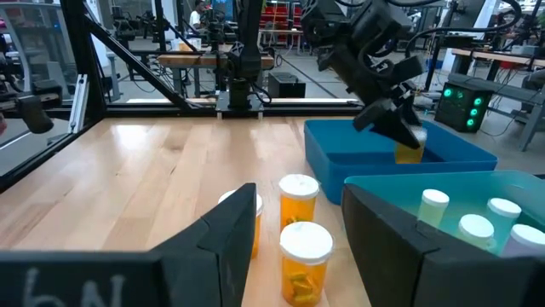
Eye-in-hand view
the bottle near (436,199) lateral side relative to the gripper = right
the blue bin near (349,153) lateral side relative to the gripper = right
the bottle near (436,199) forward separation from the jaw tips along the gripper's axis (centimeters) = 16
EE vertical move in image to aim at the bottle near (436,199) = down
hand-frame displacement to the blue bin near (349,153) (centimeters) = right: 14; down: 13; forward: 39
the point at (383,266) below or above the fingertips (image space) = below
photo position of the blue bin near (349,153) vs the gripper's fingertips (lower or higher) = higher
